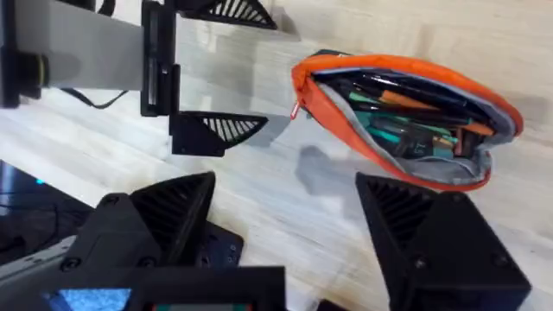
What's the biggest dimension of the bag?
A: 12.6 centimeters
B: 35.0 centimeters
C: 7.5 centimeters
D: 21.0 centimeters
D
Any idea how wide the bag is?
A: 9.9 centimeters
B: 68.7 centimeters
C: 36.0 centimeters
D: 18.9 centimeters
A
